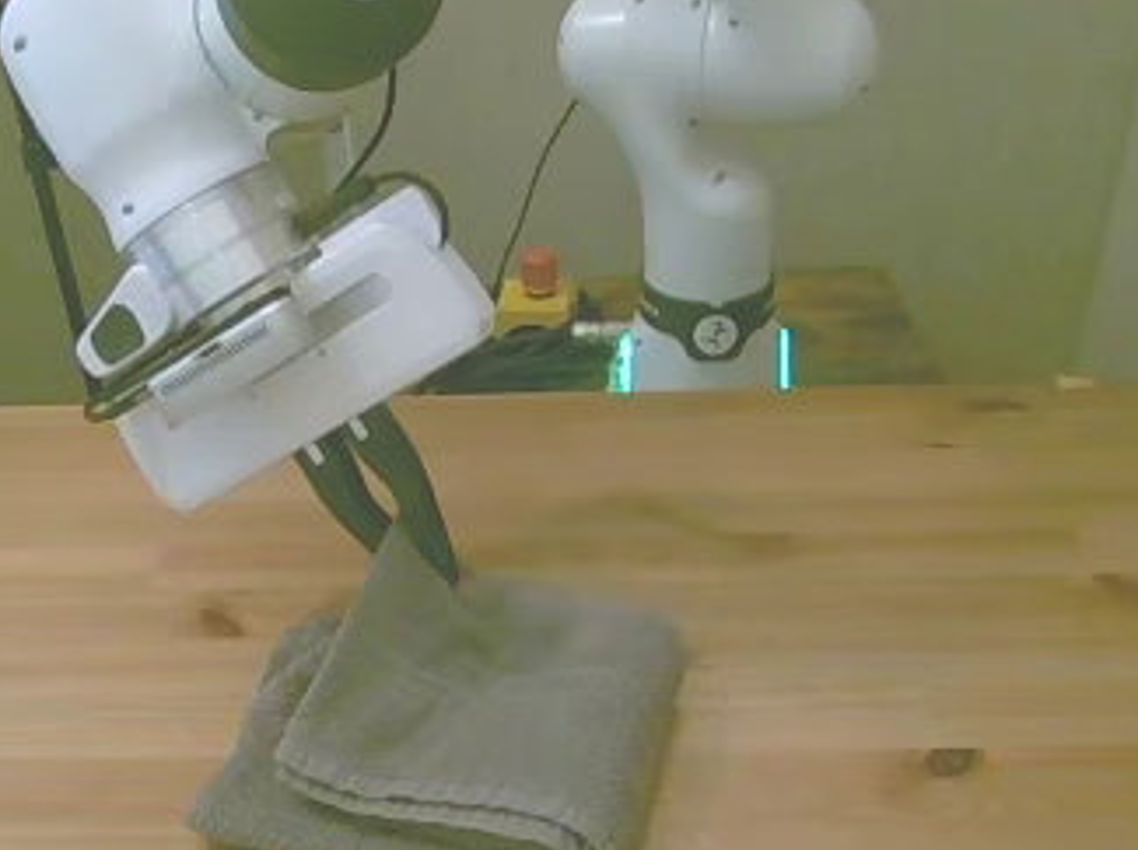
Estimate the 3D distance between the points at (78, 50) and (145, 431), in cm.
18.5
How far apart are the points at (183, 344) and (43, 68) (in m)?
0.138
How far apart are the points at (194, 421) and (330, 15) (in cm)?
21.6
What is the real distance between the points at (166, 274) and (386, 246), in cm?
10.3
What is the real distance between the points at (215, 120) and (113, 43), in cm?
5.4
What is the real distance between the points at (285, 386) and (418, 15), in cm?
18.6
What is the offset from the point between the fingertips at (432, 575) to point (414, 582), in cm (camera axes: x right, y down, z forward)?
-0.8, 0.3, -0.9
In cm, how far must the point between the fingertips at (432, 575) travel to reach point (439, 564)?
1.5
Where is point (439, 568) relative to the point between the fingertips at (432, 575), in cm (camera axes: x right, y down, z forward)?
0.4, -0.4, -1.4
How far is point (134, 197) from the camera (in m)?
0.632
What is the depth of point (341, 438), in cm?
68.3
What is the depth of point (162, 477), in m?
0.703
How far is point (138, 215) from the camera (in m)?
0.632
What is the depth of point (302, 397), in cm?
67.2
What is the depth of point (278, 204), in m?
0.648
